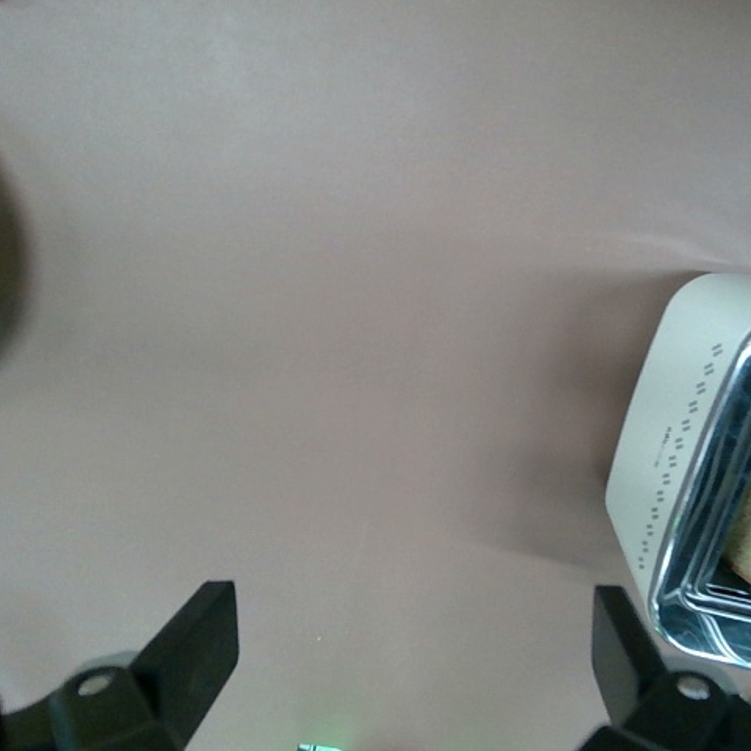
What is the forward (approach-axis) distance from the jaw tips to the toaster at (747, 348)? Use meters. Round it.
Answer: 0.19
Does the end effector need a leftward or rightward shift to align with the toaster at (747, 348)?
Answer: right
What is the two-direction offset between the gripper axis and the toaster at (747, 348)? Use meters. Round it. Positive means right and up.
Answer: [0.18, 0.06]
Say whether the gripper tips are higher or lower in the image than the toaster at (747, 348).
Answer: lower
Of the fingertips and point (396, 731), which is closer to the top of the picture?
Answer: the fingertips
